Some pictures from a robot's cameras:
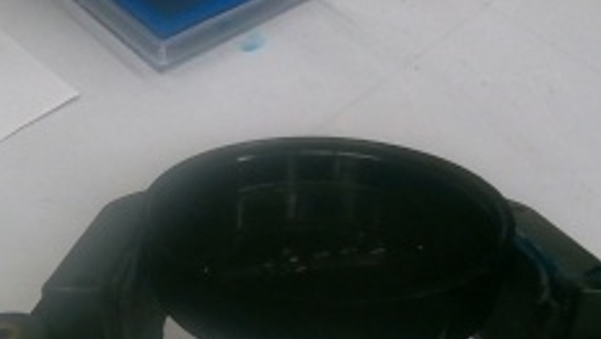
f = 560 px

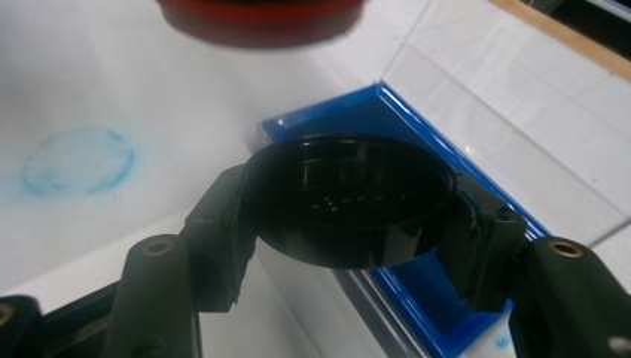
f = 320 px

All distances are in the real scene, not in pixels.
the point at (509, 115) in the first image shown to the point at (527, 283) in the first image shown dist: 17 cm
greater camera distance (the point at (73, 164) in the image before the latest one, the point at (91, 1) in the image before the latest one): The point at (91, 1) in the image before the latest one
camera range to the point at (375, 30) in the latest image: 27 cm
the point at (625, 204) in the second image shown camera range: 19 cm
